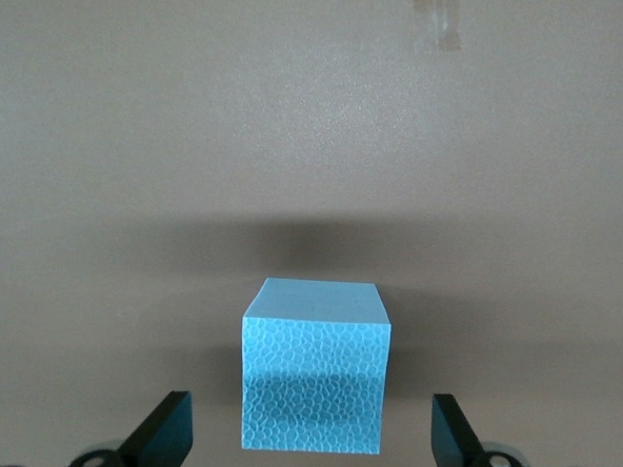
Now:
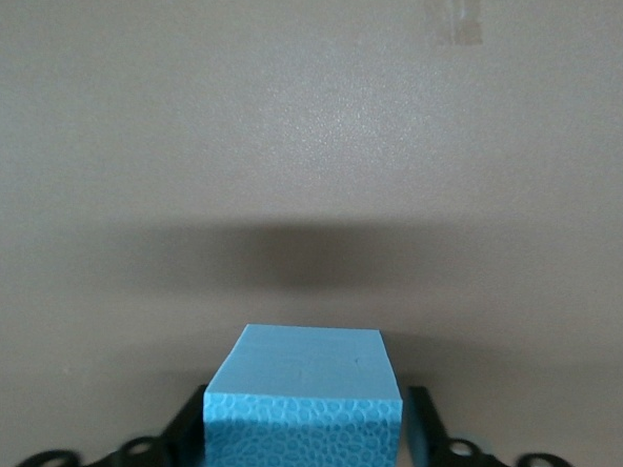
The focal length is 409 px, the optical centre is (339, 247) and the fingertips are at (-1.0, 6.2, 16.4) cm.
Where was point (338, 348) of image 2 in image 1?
[342, 296]
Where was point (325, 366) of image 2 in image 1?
[333, 304]
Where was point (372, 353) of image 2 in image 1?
[368, 297]
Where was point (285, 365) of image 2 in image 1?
[301, 303]
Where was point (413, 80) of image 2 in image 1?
[404, 79]
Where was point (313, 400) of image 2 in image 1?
[324, 323]
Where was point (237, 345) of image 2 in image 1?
[261, 290]
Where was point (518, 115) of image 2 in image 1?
[489, 108]
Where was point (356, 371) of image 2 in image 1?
[356, 308]
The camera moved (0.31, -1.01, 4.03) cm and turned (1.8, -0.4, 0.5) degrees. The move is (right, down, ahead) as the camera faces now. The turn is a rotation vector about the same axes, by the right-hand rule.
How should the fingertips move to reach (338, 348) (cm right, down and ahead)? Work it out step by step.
Match in image 1: (342, 296)
Lens distortion: small
Corrected for the turn = (342, 296) rotated by (-1.8, 0.4, -0.5) degrees = (345, 309)
Disparity in y = 309 - 348 = -39 px
Pixels from centre = 309 - 247 = 62 px
Depth = (focal length * move down - pixels from centre * move ahead) / disparity = (409 * (-1.01) - 62 * 4.03) / (-39) = (-413.09 - 249.86) / (-39) = -662.95 / (-39) = 17.0 cm
Right of the camera = (x - centre x) * depth / focal length = (338 - 339) * 17.0 / 409 = 0.0 cm
Down from the camera = (y - centre y) * depth / focal length = (348 - 247) * 17.0 / 409 = 4.2 cm
Offset = (right, down, depth) - fingertips = (0.0, 4.2, 17.0) - (-1.0, 6.2, 16.4) = (1.0, -2.0, 0.6) cm
Between the fingers? no
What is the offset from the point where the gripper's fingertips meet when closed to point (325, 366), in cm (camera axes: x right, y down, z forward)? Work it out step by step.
Match in image 1: (333, 304)
Lens distortion: small
Corrected for the turn = (333, 304) rotated by (-1.8, 0.4, -0.5) degrees = (336, 317)
Disparity in y = 317 - 366 = -49 px
Pixels from centre = 317 - 247 = 70 px
Depth = (focal length * move down - pixels from centre * move ahead) / disparity = (409 * (-1.01) - 70 * 4.03) / (-49) = (-413.09 - 282.1) / (-49) = -695.19 / (-49) = 14.2 cm
Right of the camera = (x - centre x) * depth / focal length = (325 - 339) * 14.2 / 409 = -0.5 cm
Down from the camera = (y - centre y) * depth / focal length = (366 - 247) * 14.2 / 409 = 4.1 cm
Offset = (right, down, depth) - fingertips = (-0.5, 4.1, 14.2) - (-1.0, 6.2, 16.4) = (0.5, -2.1, -2.2) cm
Between the fingers? no
